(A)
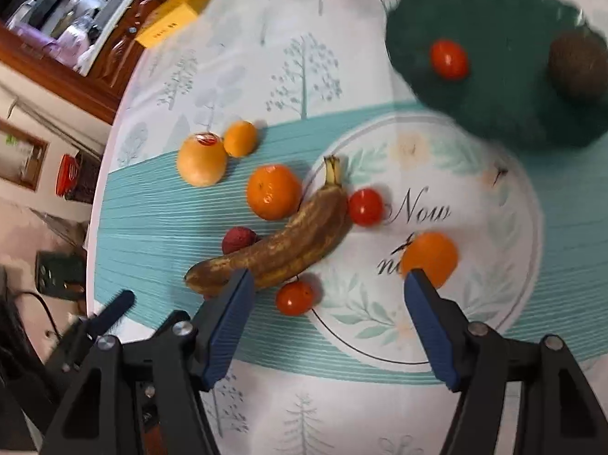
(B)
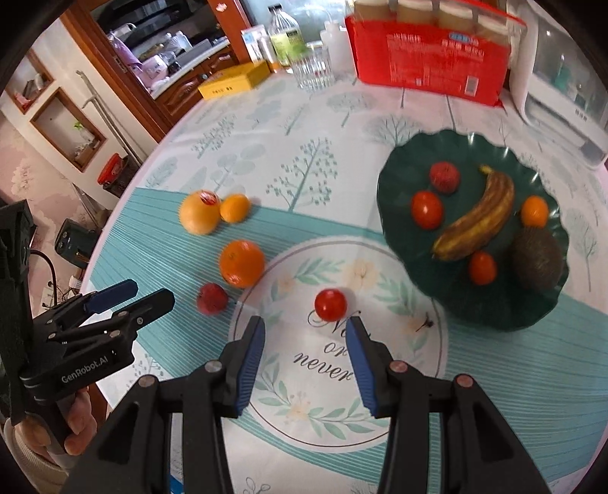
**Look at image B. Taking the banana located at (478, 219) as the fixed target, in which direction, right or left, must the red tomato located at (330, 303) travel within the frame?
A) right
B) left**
A

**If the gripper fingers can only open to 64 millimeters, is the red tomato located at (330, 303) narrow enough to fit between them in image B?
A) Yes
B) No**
A

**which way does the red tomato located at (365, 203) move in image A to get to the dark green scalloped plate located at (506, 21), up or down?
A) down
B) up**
B

